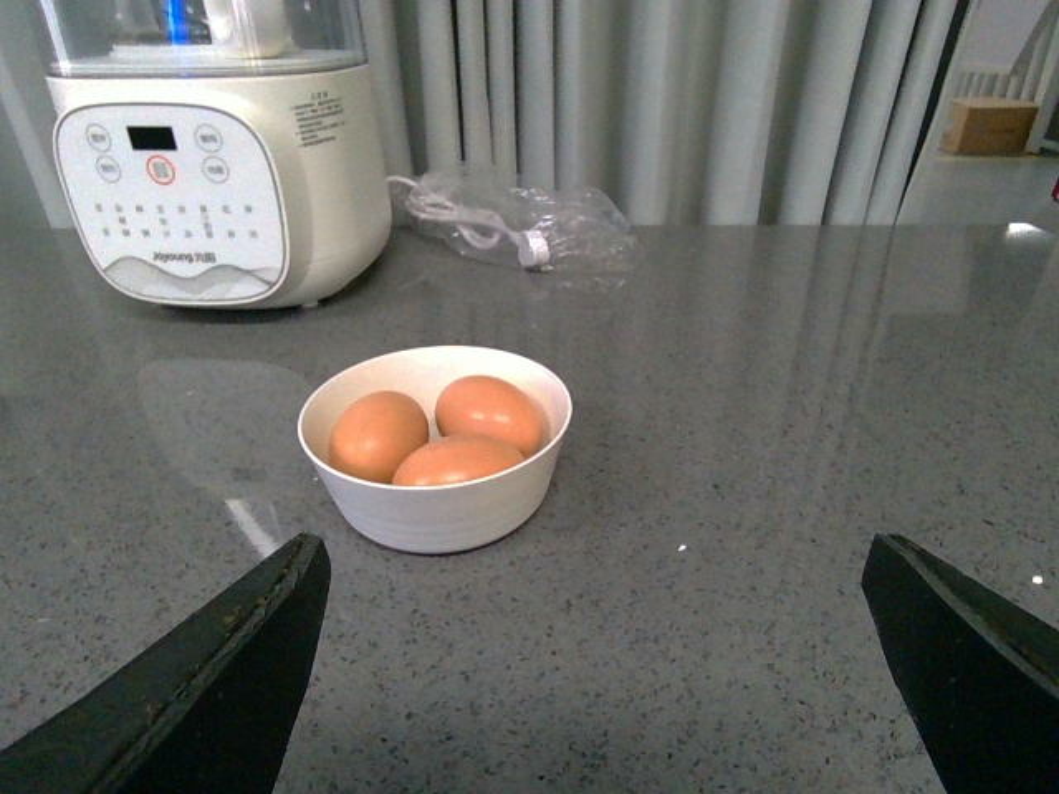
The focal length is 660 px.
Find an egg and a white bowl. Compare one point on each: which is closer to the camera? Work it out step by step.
Egg: at (490, 406), depth ~ 29.6 cm
White bowl: at (439, 520), depth ~ 24.8 cm
Comparison: 24.8 < 29.6
Closer: white bowl
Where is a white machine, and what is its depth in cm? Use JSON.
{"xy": [219, 149], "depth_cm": 40.0}
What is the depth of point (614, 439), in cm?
34.5
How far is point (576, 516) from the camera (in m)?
0.291
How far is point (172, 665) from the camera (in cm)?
7.1
